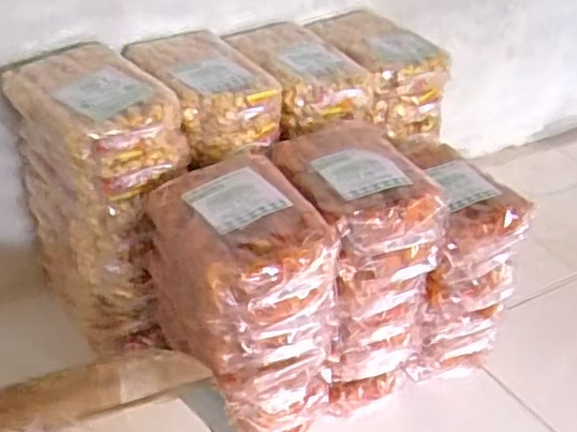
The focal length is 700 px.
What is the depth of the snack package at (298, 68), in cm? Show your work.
Opposite edges: (223, 36), (371, 120)
Actual span ≈ 26.9 cm
Span in pixels = √((371 − 223)² + (120 − 36)²) = 170 px
Distance = focal length × actual span ÷ span in pixels = 700 × 26.9 ÷ 170 = 110.8 cm
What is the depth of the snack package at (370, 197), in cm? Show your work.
Opposite edges: (273, 146), (441, 243)
Actual span ≈ 25.1 cm
Span in pixels = √((441 − 273)² + (243 − 146)²) = 194 px
Distance = focal length × actual span ÷ span in pixels = 700 × 25.1 ÷ 194 = 90.6 cm
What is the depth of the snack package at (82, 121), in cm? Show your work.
Opposite edges: (62, 48), (138, 193)
Actual span ≈ 21.7 cm
Span in pixels = √((138 − 62)² + (193 − 48)²) = 164 px
Distance = focal length × actual span ÷ span in pixels = 700 × 21.7 ÷ 164 = 92.6 cm
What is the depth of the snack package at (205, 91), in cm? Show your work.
Opposite edges: (123, 48), (277, 138)
Actual span ≈ 26.2 cm
Span in pixels = √((277 − 123)² + (138 − 48)²) = 178 px
Distance = focal length × actual span ÷ span in pixels = 700 × 26.2 ÷ 178 = 103.0 cm
